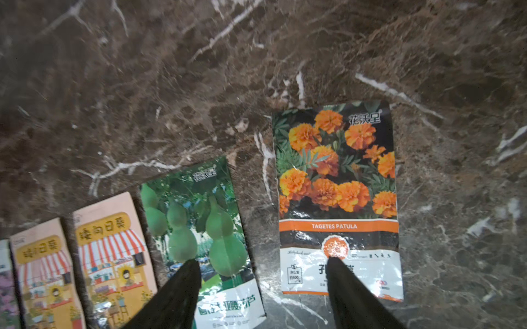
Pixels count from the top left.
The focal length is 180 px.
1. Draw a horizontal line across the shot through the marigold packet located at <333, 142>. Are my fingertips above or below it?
below
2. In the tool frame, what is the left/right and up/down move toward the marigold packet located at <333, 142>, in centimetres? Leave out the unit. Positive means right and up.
[+6.8, +2.5]
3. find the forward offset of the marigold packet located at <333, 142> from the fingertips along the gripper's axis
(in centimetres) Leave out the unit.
10.8
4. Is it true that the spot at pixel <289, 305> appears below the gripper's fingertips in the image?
yes
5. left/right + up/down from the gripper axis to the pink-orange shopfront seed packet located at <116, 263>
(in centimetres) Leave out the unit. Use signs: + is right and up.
[-18.8, -12.3]
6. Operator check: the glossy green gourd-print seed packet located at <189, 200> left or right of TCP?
left
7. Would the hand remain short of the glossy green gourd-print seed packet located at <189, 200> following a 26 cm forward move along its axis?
no
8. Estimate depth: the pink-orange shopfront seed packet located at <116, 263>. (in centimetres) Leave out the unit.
23.5
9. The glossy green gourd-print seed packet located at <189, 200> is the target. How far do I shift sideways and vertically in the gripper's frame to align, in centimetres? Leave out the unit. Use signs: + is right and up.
[-8.6, -4.3]
